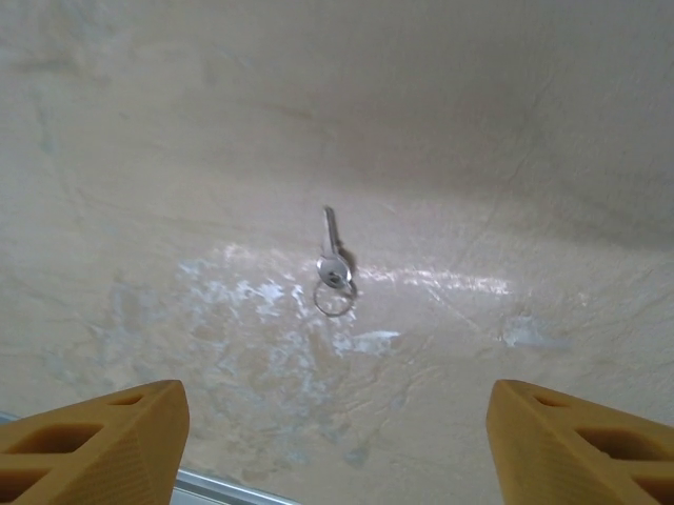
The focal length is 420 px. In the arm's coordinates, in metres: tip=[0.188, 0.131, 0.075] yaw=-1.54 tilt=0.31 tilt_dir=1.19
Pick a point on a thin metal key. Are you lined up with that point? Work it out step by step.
Thin metal key: pixel (333, 267)
Going straight down, the gripper lands at: (389, 283)
Error right in the picture ≈ -0.022 m
Error up in the picture ≈ 0.004 m
Picture right, in the arm's axes = (cos(yaw), sin(yaw)) = (cos(-1.54), sin(-1.54)) = (0.031, -1.000)
Picture up, in the arm's axes = (-sin(yaw), cos(yaw)) = (1.000, 0.031)
Move = error right × picture right + error up × picture up = -0.022 × (0.031, -1.000) + 0.004 × (1.000, 0.031) = (0.003, 0.022) m
Target = tip + move = (0.188, 0.131) + (0.003, 0.022) = (0.191, 0.153) m
Distance to move = √(0.003² + 0.022²) = 0.022 m
Lined up (within 0.02 m)? 0.022 ≥ 0.02, so no
